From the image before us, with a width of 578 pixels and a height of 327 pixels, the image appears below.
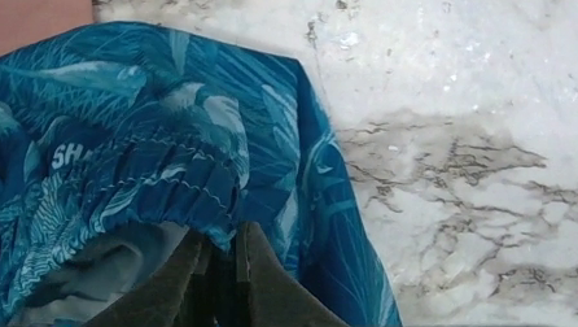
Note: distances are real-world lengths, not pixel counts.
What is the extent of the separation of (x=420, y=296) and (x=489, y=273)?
0.031 metres

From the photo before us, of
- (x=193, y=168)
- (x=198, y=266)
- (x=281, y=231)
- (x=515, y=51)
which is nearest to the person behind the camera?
(x=198, y=266)

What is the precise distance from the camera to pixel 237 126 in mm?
172

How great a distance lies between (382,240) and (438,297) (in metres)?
0.035

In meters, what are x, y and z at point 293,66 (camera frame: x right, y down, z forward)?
(0.001, -0.036, 0.211)

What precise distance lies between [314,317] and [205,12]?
174 millimetres

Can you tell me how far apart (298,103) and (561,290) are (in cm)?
14.1

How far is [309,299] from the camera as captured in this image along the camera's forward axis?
0.093m

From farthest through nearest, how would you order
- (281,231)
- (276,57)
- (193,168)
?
(276,57) → (281,231) → (193,168)

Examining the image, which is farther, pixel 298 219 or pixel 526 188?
pixel 526 188

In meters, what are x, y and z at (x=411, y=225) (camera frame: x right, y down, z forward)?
(0.051, 0.026, 0.242)

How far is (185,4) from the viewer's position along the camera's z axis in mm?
232

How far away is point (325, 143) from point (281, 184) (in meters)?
0.039

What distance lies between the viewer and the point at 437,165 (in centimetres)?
24.0

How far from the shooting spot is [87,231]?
14.6cm

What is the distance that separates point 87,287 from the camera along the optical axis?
158mm

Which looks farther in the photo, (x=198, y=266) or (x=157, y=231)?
(x=157, y=231)

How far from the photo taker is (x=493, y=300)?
0.246 m

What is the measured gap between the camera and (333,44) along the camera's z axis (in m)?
0.234

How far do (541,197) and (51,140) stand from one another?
19.4cm

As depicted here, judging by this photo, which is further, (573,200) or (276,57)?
(573,200)

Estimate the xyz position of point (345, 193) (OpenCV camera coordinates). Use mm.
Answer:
(20, 11, 204)

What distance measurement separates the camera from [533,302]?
0.247m
